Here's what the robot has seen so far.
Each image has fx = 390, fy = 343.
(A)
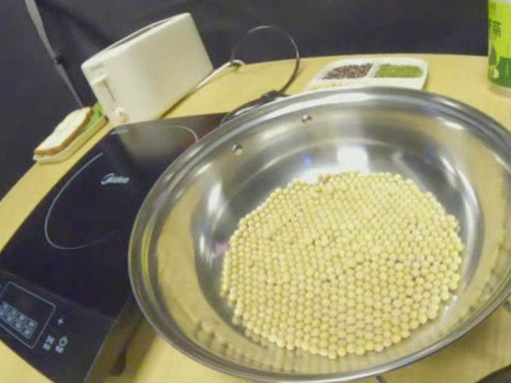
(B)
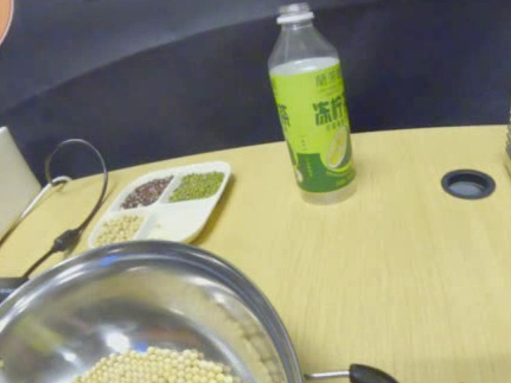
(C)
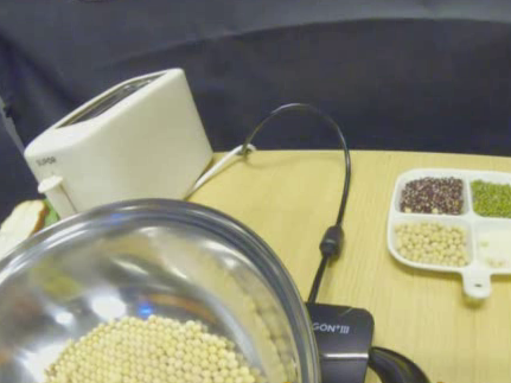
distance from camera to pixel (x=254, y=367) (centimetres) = 18.8
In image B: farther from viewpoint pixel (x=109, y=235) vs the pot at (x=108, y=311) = pixel (x=109, y=235)
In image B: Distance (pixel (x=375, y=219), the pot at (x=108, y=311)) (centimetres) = 25.1
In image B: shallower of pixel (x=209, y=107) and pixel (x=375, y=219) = pixel (x=375, y=219)
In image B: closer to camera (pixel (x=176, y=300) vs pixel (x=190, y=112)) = pixel (x=176, y=300)
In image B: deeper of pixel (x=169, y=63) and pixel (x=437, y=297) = pixel (x=169, y=63)
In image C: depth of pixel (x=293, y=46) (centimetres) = 57.2
